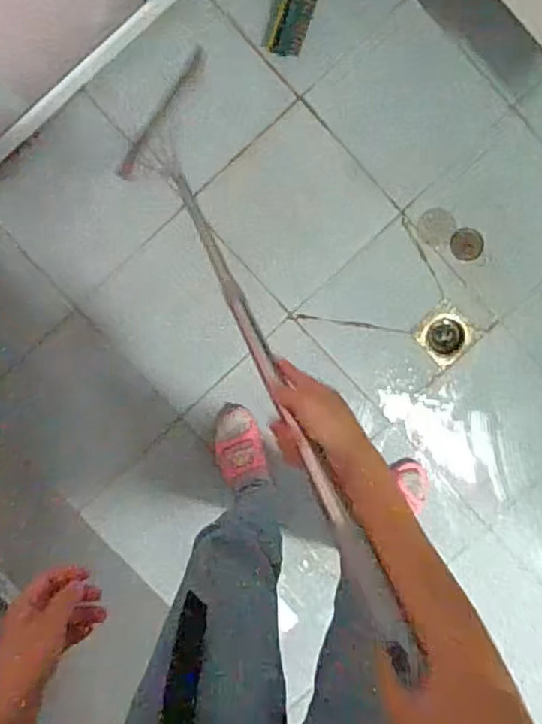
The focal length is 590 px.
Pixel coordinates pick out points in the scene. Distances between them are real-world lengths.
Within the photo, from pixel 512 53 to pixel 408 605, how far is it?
1038 millimetres

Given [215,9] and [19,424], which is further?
[19,424]

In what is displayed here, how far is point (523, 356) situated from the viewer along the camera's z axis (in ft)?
4.115

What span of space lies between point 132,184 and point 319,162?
37.5 centimetres

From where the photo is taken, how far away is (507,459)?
1303mm

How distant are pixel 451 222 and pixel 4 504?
1.041 meters

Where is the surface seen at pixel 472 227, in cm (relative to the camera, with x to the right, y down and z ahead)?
(40.9, -27.5, 117.8)

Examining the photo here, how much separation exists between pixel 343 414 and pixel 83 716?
0.982 meters

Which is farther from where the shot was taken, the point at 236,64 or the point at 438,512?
the point at 438,512

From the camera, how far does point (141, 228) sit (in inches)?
45.36

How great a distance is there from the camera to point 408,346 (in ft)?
4.035

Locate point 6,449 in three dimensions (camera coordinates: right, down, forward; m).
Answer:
(-0.520, 0.167, 1.174)

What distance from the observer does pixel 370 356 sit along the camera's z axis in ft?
4.051

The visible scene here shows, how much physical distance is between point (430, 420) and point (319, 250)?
0.427 meters

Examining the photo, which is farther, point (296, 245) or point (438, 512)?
point (438, 512)

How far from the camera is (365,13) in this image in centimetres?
109.3

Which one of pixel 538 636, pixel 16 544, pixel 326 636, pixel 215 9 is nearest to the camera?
pixel 326 636

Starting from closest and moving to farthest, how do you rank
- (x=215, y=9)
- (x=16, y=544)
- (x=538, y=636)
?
(x=215, y=9) < (x=16, y=544) < (x=538, y=636)

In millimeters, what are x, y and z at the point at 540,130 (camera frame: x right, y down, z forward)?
(526, -452, 1109)

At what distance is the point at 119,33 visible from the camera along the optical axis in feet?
3.196

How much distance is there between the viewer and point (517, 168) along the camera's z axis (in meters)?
1.147

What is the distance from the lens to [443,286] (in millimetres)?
1206

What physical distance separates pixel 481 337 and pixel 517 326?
3.18 inches
